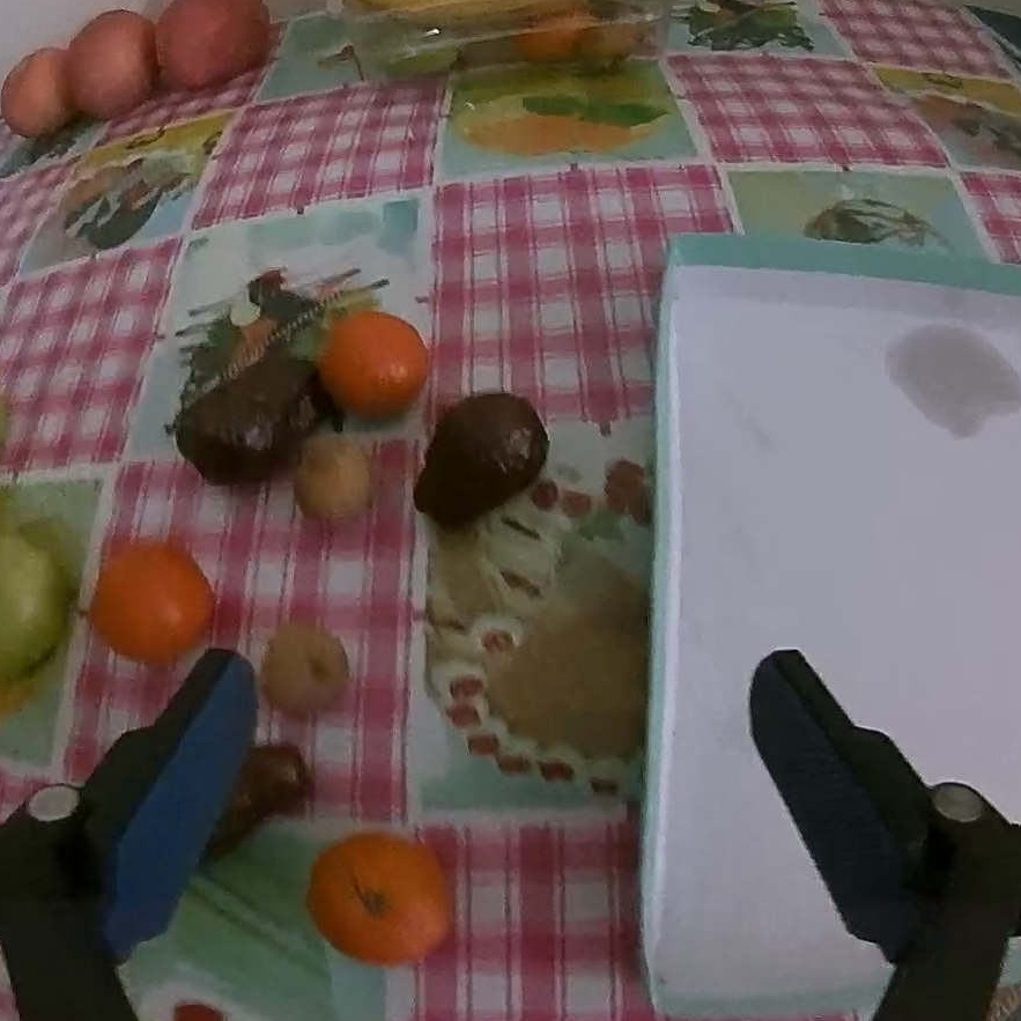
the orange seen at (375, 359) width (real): 0.03 metres.
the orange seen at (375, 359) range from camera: 0.22 metres.
